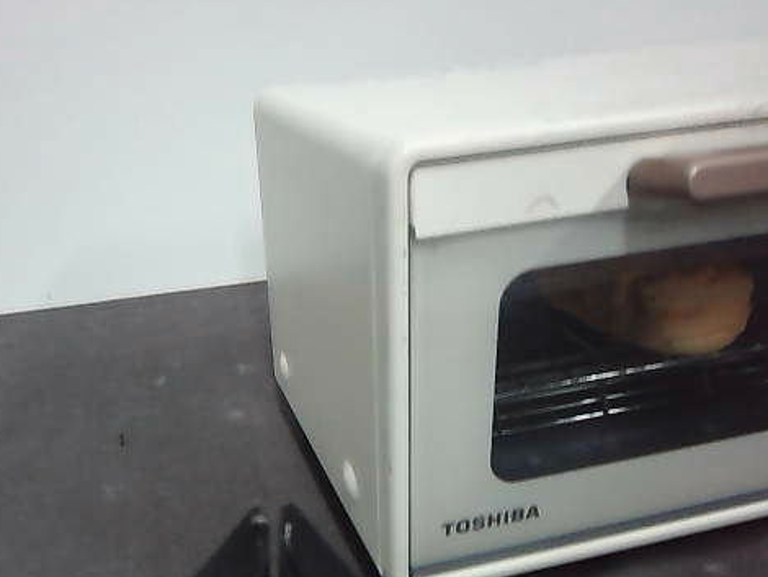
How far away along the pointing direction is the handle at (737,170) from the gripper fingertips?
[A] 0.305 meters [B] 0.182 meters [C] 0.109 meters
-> [C]
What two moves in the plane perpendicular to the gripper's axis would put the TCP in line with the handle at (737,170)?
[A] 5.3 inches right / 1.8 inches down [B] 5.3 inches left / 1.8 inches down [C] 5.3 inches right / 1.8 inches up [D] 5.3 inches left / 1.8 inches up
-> [C]
